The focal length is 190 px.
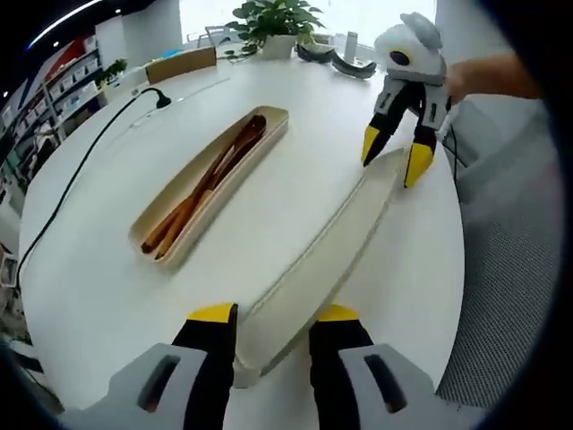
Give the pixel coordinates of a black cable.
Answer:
(73, 178)

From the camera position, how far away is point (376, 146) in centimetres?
19.1

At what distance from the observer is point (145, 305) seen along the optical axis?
11.0cm

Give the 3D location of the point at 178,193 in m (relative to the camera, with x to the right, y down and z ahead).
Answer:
(-0.094, -0.021, 0.158)

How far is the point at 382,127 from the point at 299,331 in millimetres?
219

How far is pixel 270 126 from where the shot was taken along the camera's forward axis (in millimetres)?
223

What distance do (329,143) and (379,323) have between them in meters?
0.209

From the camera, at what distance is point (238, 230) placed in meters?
0.152

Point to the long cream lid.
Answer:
(327, 255)

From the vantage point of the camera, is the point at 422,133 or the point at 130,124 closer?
the point at 422,133

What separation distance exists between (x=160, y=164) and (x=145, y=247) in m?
0.121

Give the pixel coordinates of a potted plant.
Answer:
(273, 22)

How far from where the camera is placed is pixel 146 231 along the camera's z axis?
5.23 inches

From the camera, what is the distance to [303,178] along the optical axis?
0.188 m

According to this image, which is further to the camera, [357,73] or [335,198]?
[357,73]

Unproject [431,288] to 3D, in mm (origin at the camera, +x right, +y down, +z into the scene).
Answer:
(139, 66, 124)

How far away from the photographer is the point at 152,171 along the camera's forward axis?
0.191 meters

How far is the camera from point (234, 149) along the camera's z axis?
19.3cm

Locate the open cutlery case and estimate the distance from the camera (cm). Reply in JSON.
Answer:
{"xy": [175, 202], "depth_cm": 15.4}

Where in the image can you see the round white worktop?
(98, 296)

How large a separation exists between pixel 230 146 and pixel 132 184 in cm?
13.3
